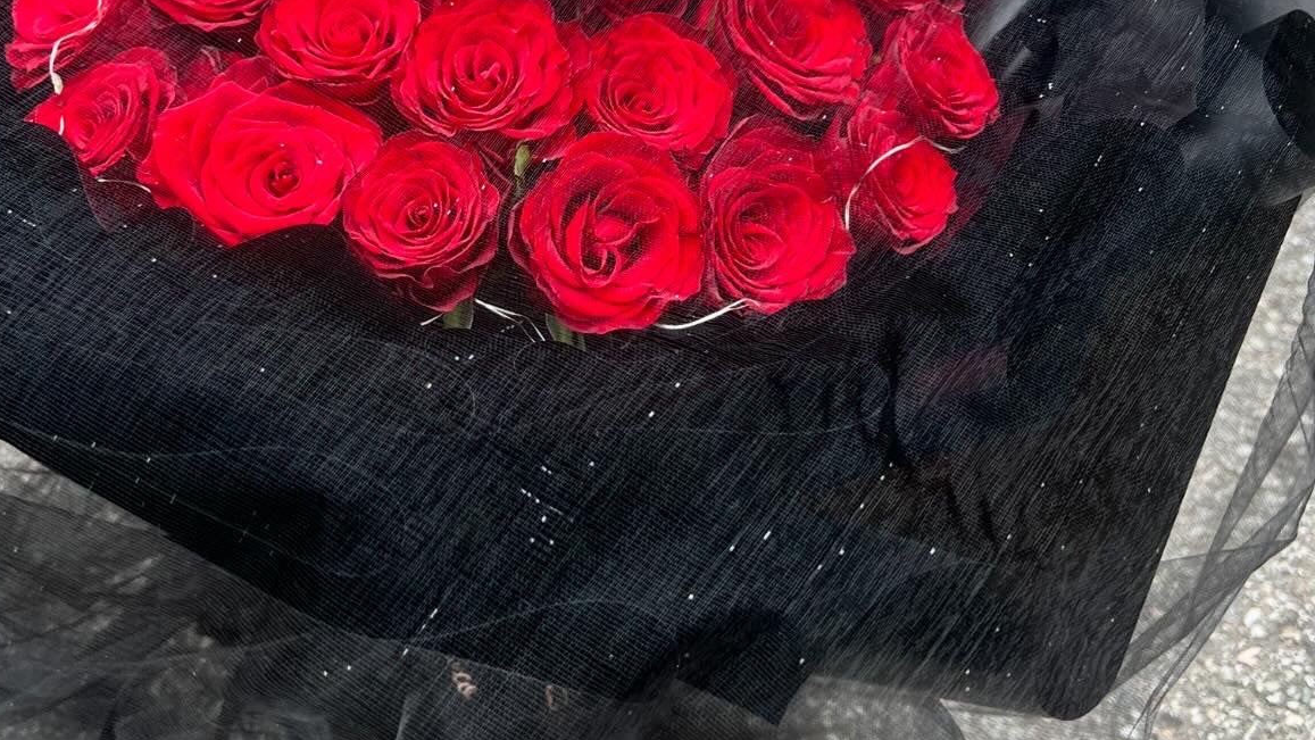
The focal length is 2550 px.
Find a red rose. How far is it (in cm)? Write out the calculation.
Location: (257, 158)
Opposite edges: (139, 171), (377, 146)
Apparent size = √((377 - 139)² + (171 - 146)²) = 239 px
Real size ≈ 6.6 cm
Distance from the camera = focal length · real size / apparent size = 2550 · 6.6 / 239 = 70.4 cm
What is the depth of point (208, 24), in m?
0.730
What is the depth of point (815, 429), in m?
0.697
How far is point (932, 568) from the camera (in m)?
0.700
